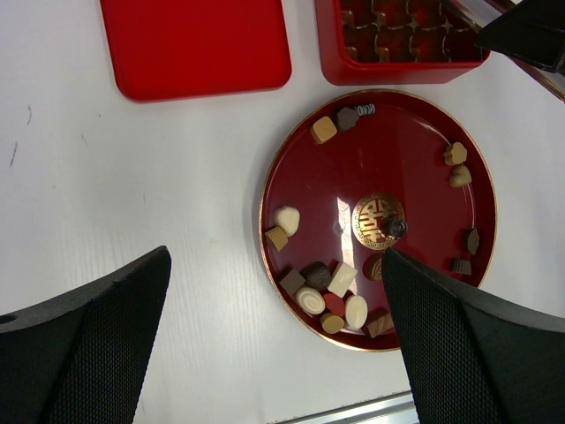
(1) Is it wrong to say that the gold emblem sits right of the lid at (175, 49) from the camera's point of view?
A. yes
B. no
Solution: B
(2) If the lid is tapped gently on its right side as the camera sees it, so it shifts a bit, are the gold emblem and the lid closer together or further apart afterwards?
A. further apart
B. closer together
Solution: A
(3) Suppose the plate at (383, 167) gets nudged to the right in the picture; would it end up more centred?
A. no
B. yes
Solution: A
